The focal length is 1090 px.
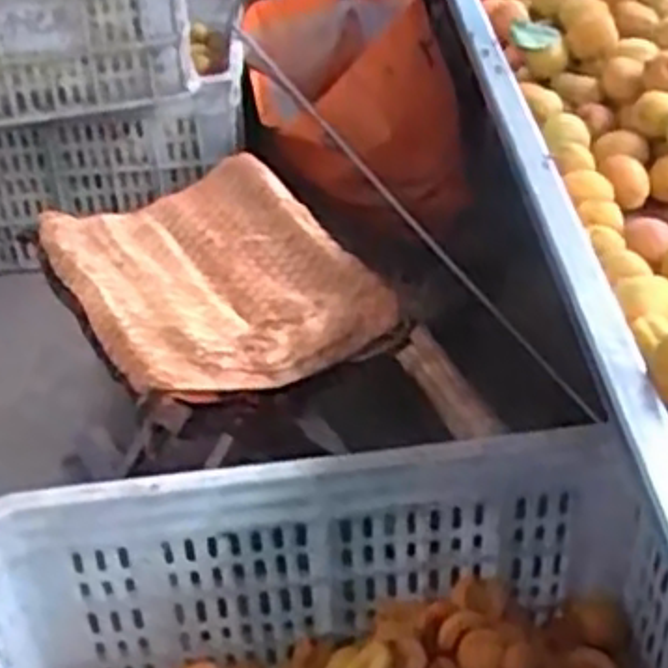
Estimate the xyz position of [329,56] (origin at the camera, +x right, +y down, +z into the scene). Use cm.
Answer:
(-0.6, -38.3, 149.4)

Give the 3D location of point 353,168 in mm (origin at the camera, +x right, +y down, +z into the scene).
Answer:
(26, -220, 1450)

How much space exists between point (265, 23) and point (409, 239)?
416 mm

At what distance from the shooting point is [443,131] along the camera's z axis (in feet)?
4.717

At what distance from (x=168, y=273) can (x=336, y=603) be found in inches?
13.33

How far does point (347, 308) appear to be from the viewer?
955mm

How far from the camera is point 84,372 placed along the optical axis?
137.8cm

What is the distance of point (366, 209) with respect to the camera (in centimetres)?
146.0

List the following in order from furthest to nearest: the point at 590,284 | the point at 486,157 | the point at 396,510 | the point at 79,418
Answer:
1. the point at 486,157
2. the point at 79,418
3. the point at 396,510
4. the point at 590,284

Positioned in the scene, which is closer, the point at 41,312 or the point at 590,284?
the point at 590,284

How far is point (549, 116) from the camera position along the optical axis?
0.926 m

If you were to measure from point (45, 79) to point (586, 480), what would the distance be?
81.3 centimetres

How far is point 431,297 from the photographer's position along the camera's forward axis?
1375mm

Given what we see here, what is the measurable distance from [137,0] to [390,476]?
2.387 feet

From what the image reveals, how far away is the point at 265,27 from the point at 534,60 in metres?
0.663

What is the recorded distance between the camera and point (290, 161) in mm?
1517

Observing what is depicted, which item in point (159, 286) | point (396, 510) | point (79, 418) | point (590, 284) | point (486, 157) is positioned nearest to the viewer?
point (590, 284)

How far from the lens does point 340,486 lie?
2.778ft

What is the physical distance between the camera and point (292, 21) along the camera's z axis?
154.8cm

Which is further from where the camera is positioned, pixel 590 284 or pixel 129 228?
pixel 129 228

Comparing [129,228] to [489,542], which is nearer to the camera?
[489,542]

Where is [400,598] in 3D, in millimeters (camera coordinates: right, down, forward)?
(55, 221, 928)

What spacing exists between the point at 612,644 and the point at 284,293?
406 mm
